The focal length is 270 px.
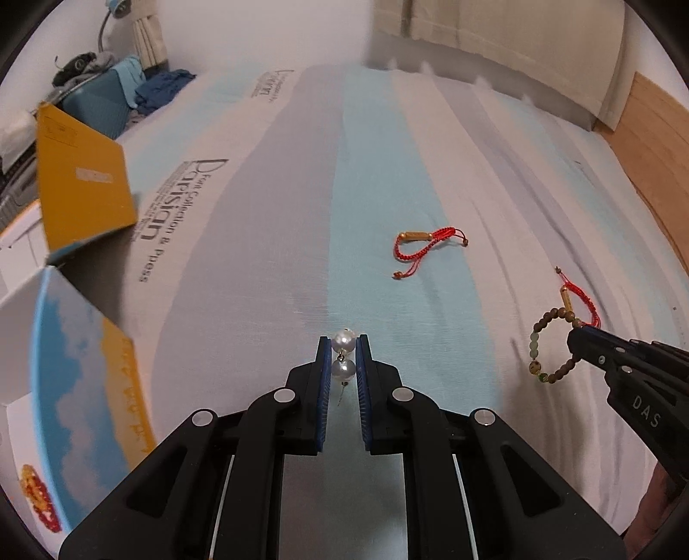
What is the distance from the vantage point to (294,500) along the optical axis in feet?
0.438

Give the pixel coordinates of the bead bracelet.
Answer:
[543,344]

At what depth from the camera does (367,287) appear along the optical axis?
0.235 meters

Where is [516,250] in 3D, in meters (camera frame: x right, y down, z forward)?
(0.215, -0.040, 0.277)

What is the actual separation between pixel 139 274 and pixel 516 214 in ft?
1.641

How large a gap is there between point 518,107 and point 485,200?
78.9 cm

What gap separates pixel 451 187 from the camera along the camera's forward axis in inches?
13.69

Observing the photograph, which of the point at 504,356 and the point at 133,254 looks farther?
the point at 133,254

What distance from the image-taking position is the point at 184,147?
416 mm

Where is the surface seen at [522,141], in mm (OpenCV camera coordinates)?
(494, -391, 527)

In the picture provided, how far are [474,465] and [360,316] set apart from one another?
170 millimetres

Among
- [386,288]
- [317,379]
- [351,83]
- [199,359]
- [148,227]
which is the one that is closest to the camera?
[317,379]

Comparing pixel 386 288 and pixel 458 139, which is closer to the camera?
pixel 386 288

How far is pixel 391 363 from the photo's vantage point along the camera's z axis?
0.195 meters

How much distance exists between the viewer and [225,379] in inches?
7.06

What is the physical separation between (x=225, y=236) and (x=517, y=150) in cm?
65.7

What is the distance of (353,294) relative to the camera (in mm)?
231

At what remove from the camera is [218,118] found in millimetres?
497
